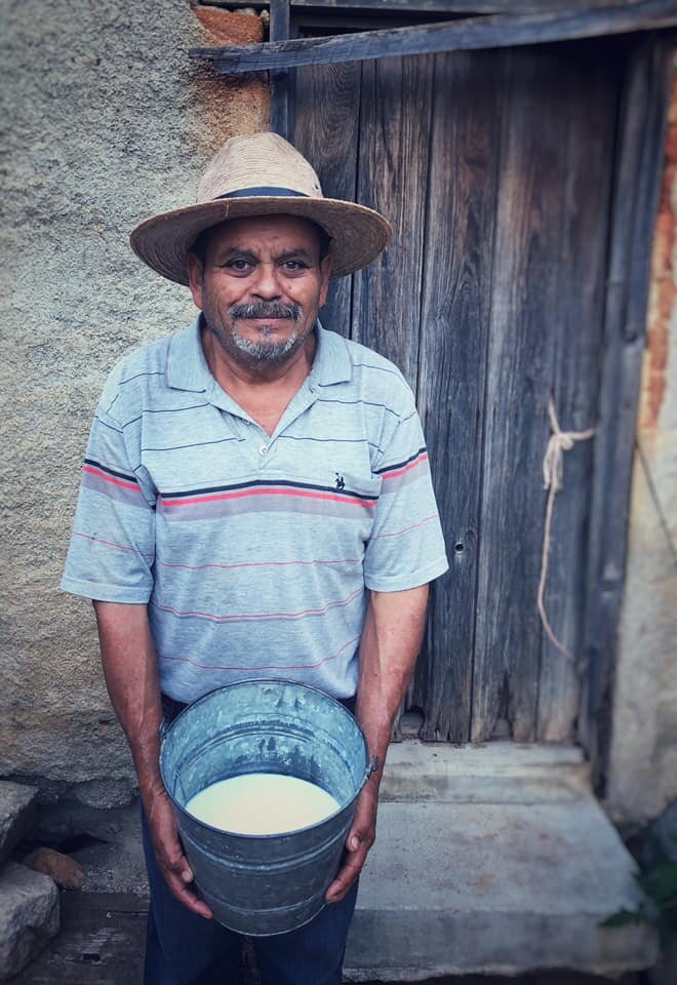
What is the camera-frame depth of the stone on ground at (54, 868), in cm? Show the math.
Edges: (31, 851), (83, 885)
True size parallel to the image plane ≈ 21.8 cm
Size in the image = √((83 - 31)² + (885 - 851)²) = 62 px
Focal length ≈ 820 px
Depth = focal length · true size / size in the image = 820 · 21.8 / 62 = 288.3 cm
